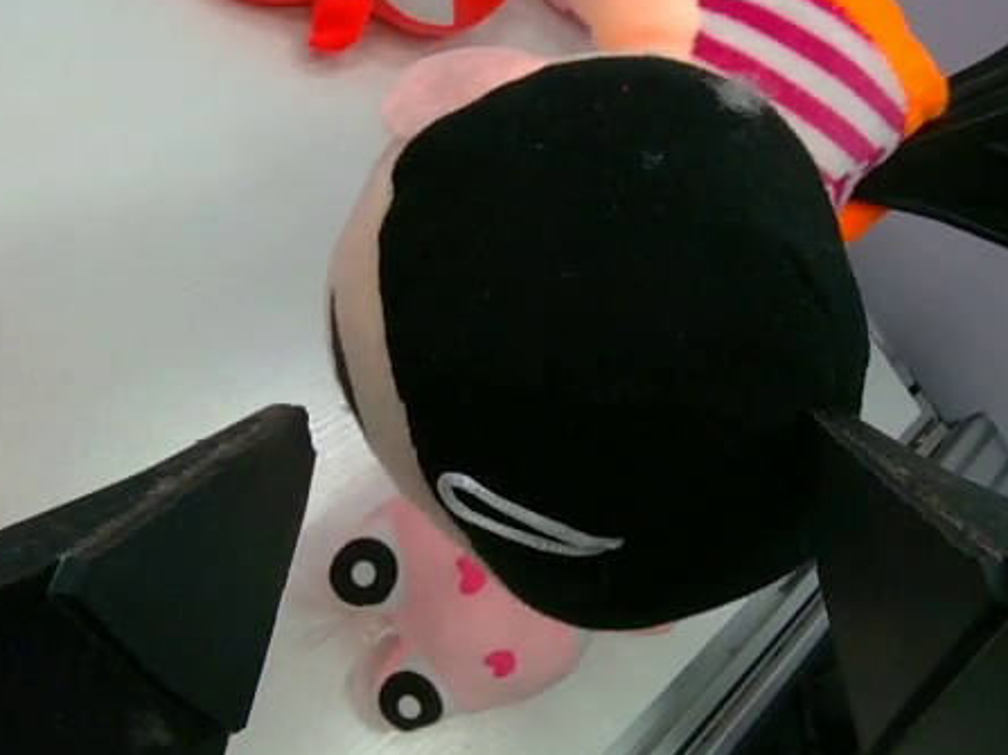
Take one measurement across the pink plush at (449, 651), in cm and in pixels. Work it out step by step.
True size ~ 10.0 cm
Edge pixels: (332, 563), (516, 701)
Size in pixels = sqrt((516 - 332)**2 + (701 - 563)**2) = 230 px
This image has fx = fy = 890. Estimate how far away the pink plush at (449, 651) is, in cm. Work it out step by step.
Distance from the camera = focal length * true size / size in pixels = 890 * 10.0 / 230 = 38.7 cm
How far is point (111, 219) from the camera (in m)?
0.416
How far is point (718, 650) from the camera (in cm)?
50.4
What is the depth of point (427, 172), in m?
0.144
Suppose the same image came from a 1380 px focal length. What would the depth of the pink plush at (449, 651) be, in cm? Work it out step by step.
Distance from the camera = focal length * true size / size in pixels = 1380 * 10.0 / 230 = 60.0 cm
